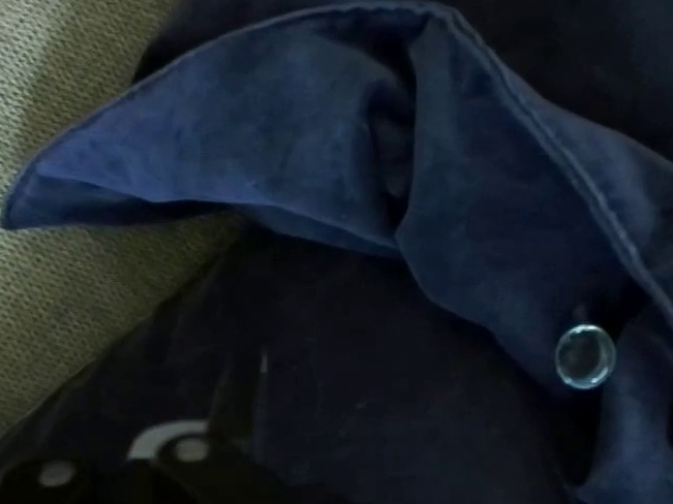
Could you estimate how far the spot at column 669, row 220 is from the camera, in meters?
0.192
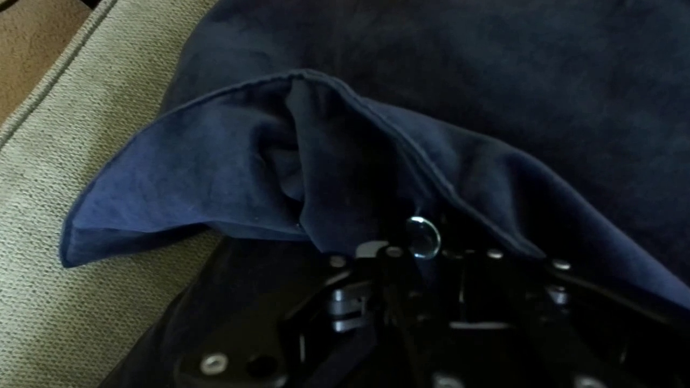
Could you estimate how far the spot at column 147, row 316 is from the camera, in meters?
0.264
